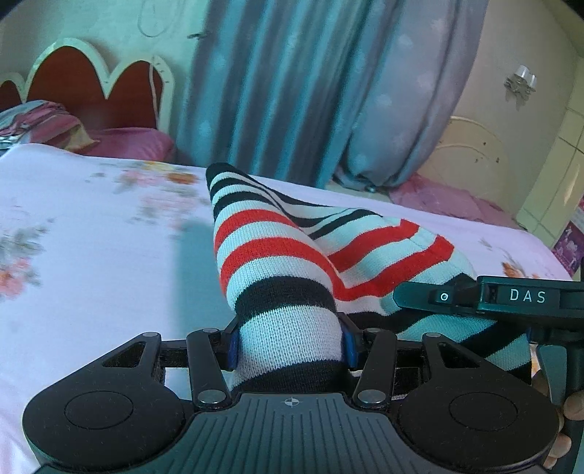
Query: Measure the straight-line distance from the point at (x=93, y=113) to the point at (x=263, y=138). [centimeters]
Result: Around 100.0 cm, point to point.
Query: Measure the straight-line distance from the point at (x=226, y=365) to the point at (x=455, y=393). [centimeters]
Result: Around 8.4 cm, point to point.
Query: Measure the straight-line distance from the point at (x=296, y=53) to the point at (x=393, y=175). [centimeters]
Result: Around 92.8 cm, point to point.
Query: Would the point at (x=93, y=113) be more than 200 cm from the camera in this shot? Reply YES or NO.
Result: NO
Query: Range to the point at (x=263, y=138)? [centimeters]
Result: 137.0 cm.
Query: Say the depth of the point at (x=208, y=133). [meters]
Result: Approximately 1.308 m.
